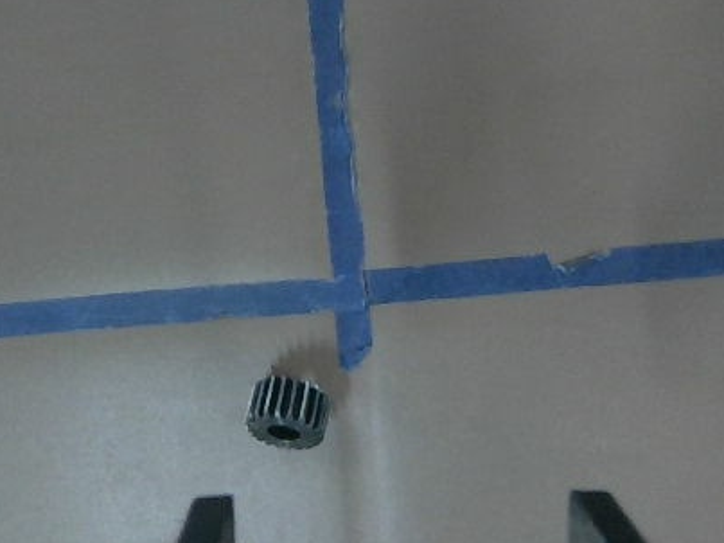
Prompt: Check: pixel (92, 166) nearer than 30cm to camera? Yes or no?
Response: Yes.

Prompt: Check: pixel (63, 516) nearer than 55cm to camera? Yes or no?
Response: Yes.

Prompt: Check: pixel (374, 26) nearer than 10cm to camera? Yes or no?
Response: No.

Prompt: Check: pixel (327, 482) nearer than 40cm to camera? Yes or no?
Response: Yes.

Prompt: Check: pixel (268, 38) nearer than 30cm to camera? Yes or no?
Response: Yes.

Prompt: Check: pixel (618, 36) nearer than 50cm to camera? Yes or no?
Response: Yes.

